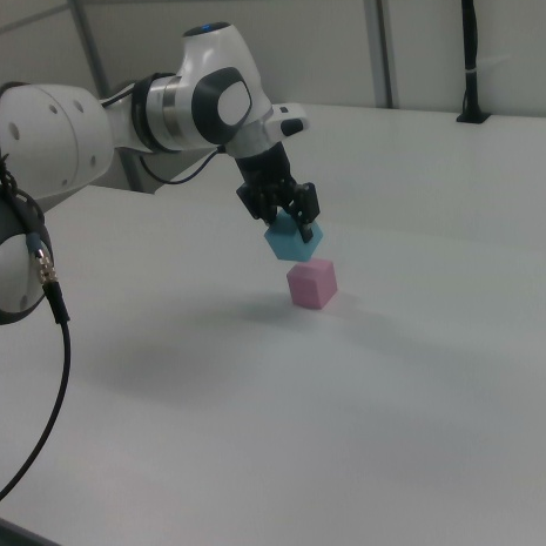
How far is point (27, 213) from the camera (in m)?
0.619
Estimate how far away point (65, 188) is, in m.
0.718
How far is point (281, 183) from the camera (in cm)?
107.5
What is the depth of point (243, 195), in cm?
113.3
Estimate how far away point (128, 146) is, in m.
0.944
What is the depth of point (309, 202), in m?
1.081
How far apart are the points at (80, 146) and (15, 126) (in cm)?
6.6
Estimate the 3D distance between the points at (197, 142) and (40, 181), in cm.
27.5
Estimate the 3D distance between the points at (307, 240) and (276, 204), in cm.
7.5
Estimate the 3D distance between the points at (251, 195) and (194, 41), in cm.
27.7
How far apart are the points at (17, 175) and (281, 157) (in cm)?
46.0
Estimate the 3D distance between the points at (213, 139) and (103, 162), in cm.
20.3
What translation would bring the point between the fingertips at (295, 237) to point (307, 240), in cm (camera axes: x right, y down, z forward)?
2.2, 0.5, -2.7
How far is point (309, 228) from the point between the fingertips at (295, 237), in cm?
4.7
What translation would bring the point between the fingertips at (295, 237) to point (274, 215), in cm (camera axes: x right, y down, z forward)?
-3.4, -3.6, -0.6
